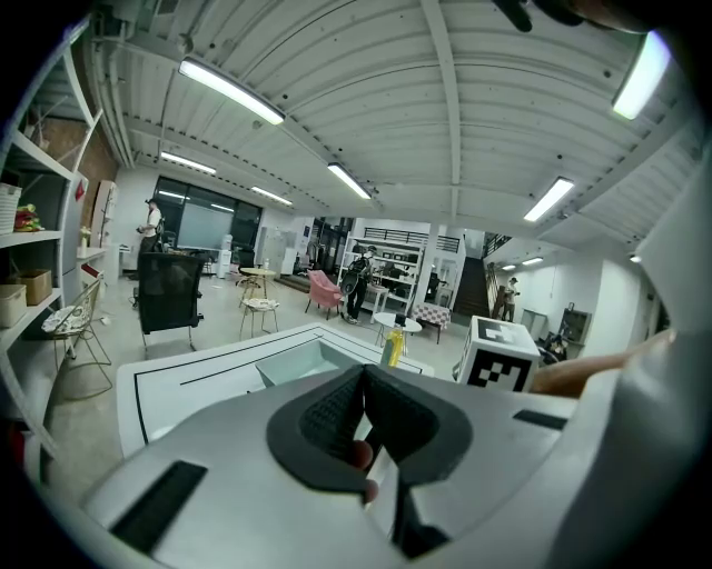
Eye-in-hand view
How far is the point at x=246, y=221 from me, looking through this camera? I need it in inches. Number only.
168.9

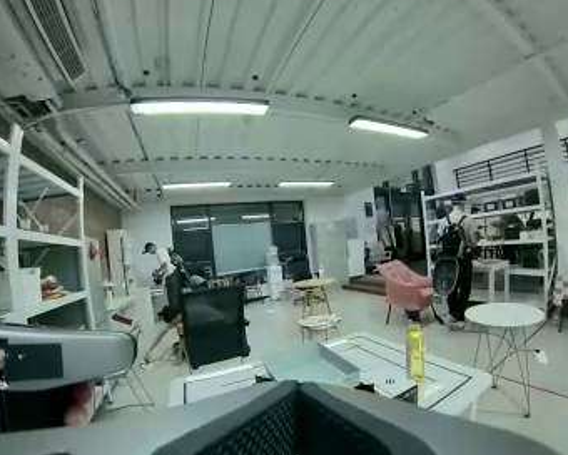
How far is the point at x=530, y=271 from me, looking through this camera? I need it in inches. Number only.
91.6

